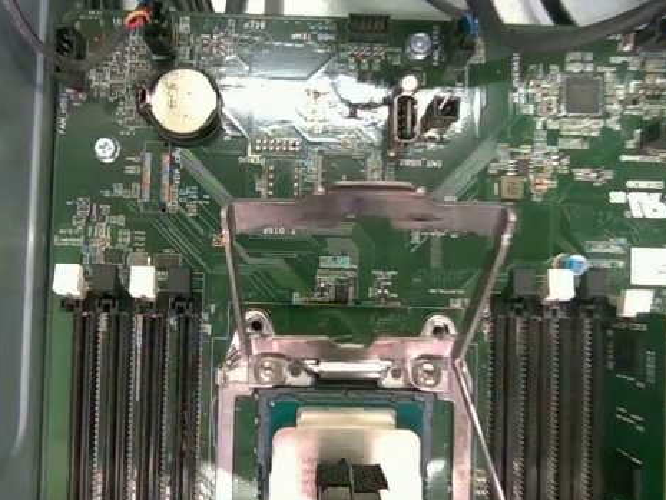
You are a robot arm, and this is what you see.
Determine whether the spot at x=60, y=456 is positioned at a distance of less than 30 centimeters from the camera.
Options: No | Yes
Yes
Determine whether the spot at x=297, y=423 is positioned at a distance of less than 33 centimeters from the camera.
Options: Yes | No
Yes
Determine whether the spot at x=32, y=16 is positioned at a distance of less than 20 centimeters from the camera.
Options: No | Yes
Yes
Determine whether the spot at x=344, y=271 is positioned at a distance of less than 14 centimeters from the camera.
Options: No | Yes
No
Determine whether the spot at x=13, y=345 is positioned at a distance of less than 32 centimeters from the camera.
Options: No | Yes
Yes
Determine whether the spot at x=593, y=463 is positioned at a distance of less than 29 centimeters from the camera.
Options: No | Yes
Yes
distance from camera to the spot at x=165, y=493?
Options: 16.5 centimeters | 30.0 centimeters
16.5 centimeters
